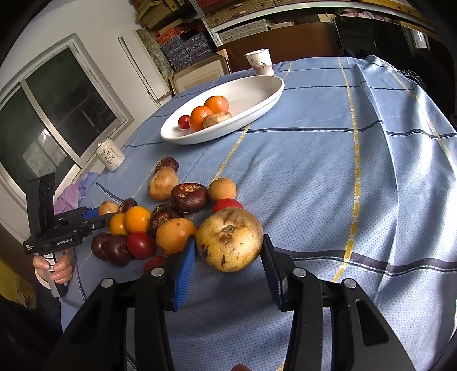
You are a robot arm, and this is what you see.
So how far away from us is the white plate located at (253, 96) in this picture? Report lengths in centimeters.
32.8 centimeters
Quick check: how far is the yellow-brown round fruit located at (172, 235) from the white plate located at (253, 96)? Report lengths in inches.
12.7 inches
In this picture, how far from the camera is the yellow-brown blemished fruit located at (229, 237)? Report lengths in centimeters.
10.6 centimeters
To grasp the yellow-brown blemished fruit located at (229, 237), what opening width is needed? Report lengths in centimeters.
4.4 centimeters
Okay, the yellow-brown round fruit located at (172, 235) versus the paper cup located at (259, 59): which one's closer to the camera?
the yellow-brown round fruit
